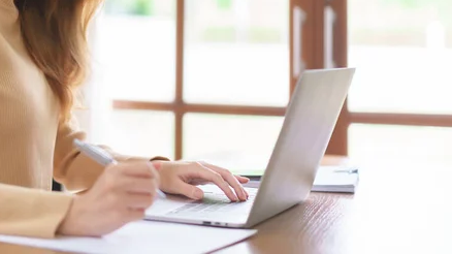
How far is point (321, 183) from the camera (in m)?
1.491
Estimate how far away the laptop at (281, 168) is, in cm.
116.3
